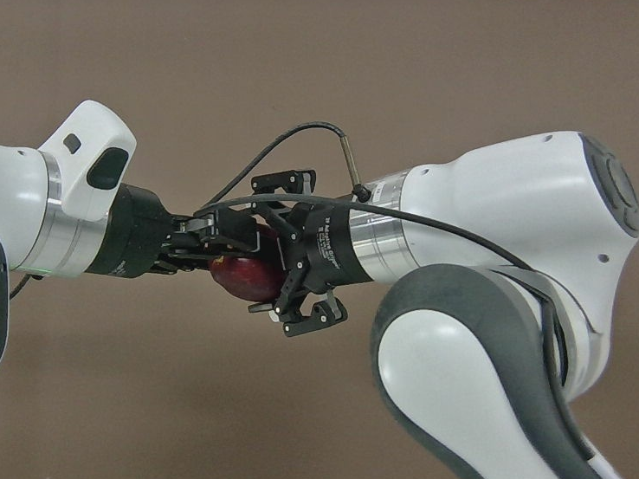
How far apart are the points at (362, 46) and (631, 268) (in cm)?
52.1
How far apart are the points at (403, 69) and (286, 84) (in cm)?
18.5
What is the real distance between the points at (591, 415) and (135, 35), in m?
0.882
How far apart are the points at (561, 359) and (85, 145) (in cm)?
32.9
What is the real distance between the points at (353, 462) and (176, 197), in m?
0.458
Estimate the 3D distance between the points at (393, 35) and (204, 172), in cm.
36.5
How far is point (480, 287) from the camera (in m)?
0.313
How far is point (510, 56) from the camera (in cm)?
92.4
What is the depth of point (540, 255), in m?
0.373
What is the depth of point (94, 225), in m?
0.423
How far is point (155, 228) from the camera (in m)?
0.467
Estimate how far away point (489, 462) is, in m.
0.299
